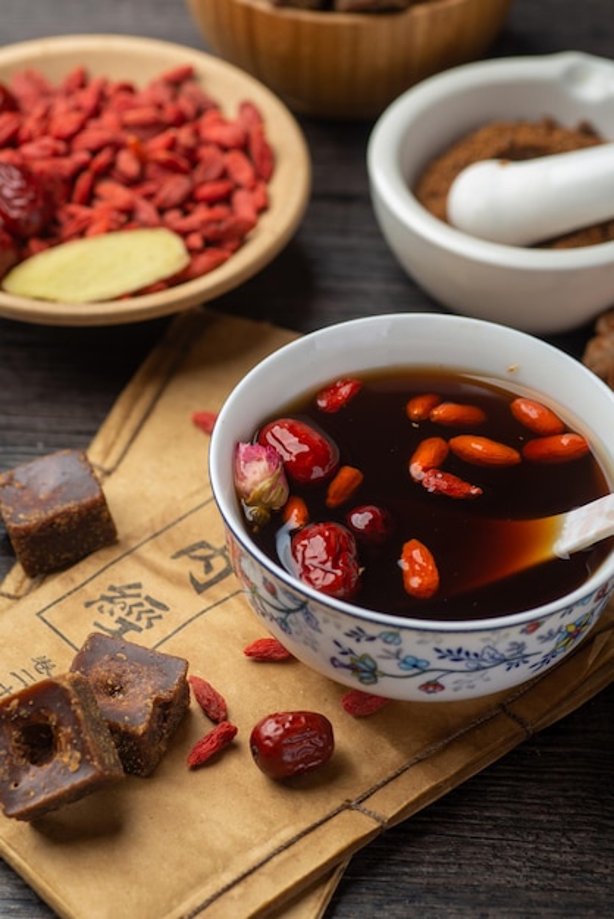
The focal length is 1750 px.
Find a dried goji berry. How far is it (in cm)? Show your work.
Position in the image: (555, 448)
Endpoints: (523, 452), (588, 445)
Size in pixels = √((588 - 523)² + (452 - 445)²) = 65 px
Actual size ≈ 1.6 cm
Distance = focal length · actual size / size in pixels = 1750 · 1.6 / 65 = 43.1 cm
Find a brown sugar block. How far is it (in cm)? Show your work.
Position in the image: (135, 696)
Endpoints: (102, 633), (162, 756)
Size in pixels = √((162 - 102)² + (756 - 633)²) = 137 px
Actual size ≈ 3.2 cm
Distance = focal length · actual size / size in pixels = 1750 · 3.2 / 137 = 40.9 cm
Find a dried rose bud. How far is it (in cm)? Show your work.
Position in the image: (260, 480)
Endpoints: (254, 444), (265, 523)
Size in pixels = √((265 - 254)² + (523 - 444)²) = 80 px
Actual size ≈ 1.9 cm
Distance = focal length · actual size / size in pixels = 1750 · 1.9 / 80 = 41.6 cm
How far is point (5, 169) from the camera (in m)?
0.516
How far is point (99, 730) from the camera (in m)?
0.391
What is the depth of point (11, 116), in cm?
56.1
